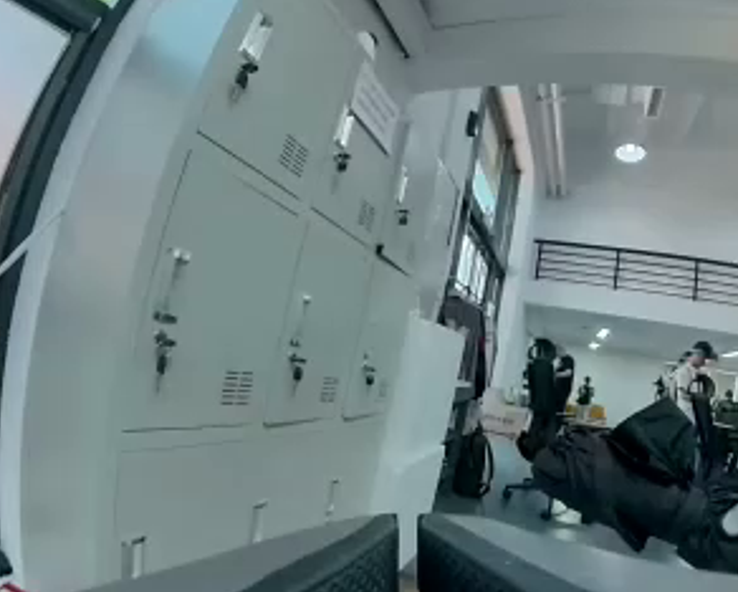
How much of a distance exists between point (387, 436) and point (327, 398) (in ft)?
1.535

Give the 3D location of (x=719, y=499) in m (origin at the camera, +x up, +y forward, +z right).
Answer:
(-0.184, 0.239, 0.322)

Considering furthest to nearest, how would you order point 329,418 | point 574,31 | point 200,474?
point 574,31 → point 329,418 → point 200,474

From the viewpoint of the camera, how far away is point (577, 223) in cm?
598.8

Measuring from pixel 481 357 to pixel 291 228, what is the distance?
2.775 metres

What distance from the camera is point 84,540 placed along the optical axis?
0.504 meters

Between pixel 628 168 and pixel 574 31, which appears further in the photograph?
pixel 628 168

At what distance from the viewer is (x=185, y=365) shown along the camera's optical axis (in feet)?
2.111

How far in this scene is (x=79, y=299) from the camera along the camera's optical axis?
2.068ft

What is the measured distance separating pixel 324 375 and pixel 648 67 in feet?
7.178

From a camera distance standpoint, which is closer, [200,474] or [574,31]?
[200,474]

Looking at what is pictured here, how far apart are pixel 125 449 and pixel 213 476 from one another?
21.6cm

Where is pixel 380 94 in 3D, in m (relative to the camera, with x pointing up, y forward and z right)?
(0.586, 1.055, 0.026)

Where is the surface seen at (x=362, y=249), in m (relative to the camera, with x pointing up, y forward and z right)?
(0.133, 1.083, -0.019)

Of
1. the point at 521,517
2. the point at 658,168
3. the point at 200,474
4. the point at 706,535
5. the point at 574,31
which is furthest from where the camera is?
the point at 658,168

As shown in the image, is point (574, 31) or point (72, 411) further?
point (574, 31)

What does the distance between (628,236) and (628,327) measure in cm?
156.9

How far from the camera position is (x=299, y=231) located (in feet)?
2.810

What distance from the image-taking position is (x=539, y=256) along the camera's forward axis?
600.3 centimetres

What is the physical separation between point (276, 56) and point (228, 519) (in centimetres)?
98.4

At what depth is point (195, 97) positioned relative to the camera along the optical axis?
1.945 ft

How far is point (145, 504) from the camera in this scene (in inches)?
22.56

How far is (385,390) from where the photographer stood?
4.301 ft
